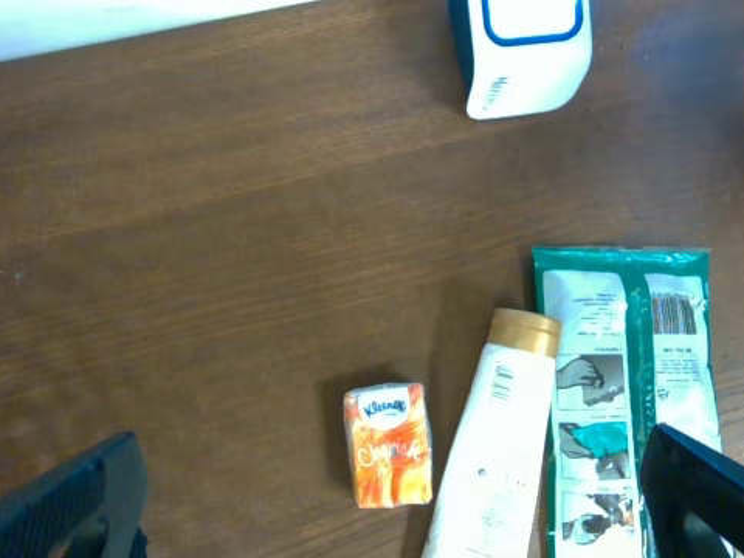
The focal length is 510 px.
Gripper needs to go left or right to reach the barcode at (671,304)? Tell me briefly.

Right, as far as I can tell.

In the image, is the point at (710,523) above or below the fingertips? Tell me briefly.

The point at (710,523) appears below the fingertips in the image.

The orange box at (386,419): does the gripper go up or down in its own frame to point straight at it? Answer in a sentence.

You'd move down.

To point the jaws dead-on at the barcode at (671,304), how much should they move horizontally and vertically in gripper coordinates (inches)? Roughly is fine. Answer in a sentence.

It's 8 inches right and 4 inches down in the gripper's frame.

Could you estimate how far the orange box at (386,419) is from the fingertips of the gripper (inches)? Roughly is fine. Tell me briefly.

Close to 10 inches.

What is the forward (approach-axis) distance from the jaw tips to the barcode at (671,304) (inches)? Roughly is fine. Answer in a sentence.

It's 10 inches.

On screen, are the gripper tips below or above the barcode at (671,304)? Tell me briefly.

The gripper tips appear below the barcode at (671,304) in the camera image.

